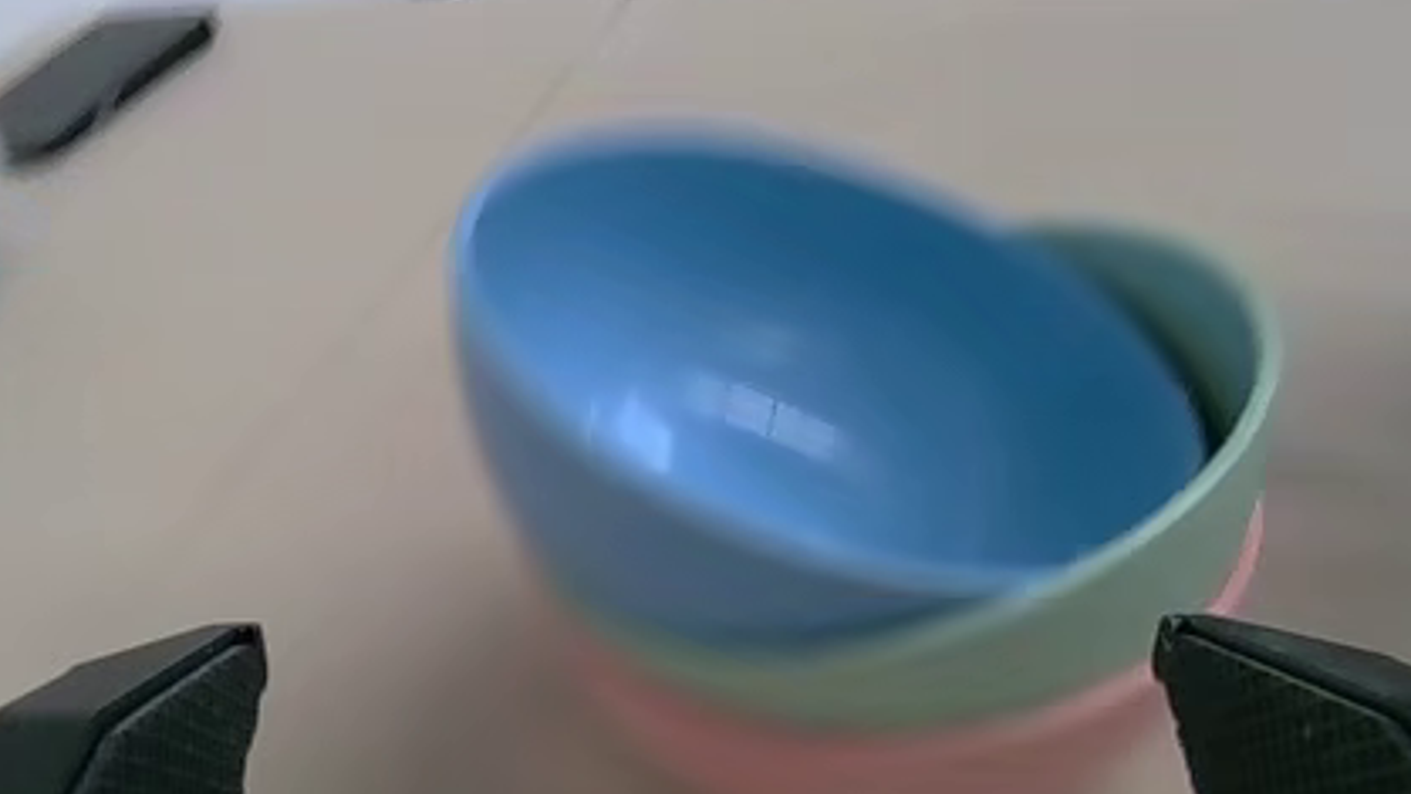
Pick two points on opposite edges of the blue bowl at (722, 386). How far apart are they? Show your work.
Actual size ~ 13.0 cm
Edge pixels: (467, 386), (1179, 386)
Apparent size = 1179 - 467 = 712 px
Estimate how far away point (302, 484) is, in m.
0.398
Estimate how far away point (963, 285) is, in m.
0.278
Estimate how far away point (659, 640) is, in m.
0.215
